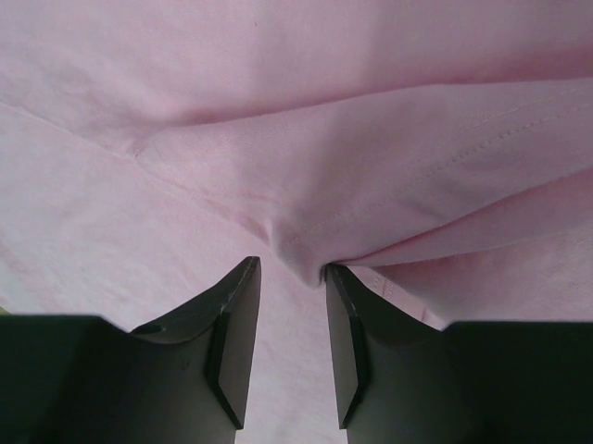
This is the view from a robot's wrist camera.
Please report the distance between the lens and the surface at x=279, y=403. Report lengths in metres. From the lens, the surface at x=279, y=403 is about 0.232 m away.
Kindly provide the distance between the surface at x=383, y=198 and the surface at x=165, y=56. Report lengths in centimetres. From the surface at x=383, y=198 to the surface at x=165, y=56 it is 11.5 cm.
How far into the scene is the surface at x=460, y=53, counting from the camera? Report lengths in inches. In this image, the depth of the surface at x=460, y=53 is roughly 4.4 in.
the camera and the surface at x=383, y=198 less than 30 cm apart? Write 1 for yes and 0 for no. 1
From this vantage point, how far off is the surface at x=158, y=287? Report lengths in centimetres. The z-distance from the camera to the surface at x=158, y=287 is 23.7 cm.
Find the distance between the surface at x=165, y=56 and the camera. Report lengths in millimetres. The surface at x=165, y=56 appears at a camera distance of 160 mm.
